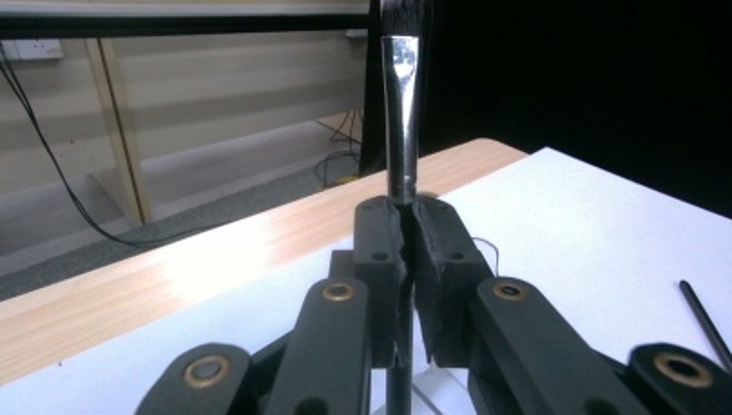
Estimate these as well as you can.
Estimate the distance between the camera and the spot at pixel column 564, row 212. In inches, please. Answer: 16.8
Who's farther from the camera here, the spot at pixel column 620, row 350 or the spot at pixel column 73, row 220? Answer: spot at pixel column 73, row 220
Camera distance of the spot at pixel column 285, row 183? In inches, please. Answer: 69.7
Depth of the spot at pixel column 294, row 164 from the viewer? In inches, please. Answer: 74.0
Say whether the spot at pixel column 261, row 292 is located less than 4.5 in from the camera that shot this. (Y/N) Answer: N.
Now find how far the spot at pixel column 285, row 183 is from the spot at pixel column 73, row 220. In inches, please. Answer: 31.1
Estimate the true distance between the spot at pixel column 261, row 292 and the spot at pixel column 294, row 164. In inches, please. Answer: 64.6
